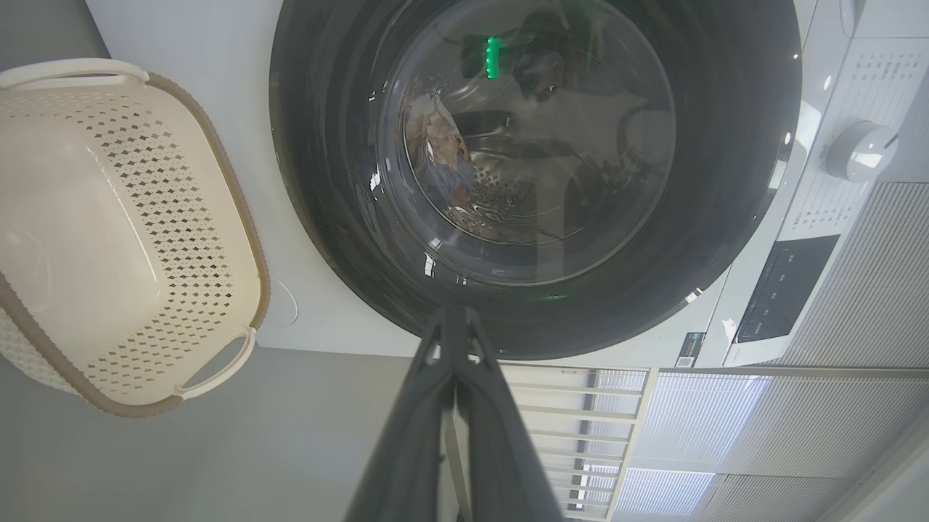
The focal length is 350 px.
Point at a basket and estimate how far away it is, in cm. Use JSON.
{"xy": [133, 272], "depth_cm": 41.2}
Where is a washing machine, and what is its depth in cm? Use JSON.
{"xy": [578, 165], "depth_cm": 37.6}
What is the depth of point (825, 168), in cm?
31.7
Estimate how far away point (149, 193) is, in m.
0.401
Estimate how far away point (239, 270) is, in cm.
44.0
